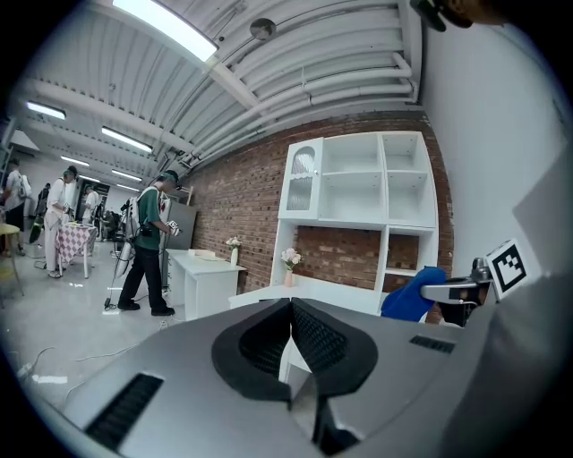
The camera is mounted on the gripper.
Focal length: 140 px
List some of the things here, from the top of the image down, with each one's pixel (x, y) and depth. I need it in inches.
white shelf cabinet: [302, 181]; 36.6 in
gray refrigerator: [183, 215]; 80.6 in
pink flower vase: [288, 278]; 39.5 in
white desk: [204, 286]; 41.5 in
white desk: [359, 300]; 32.4 in

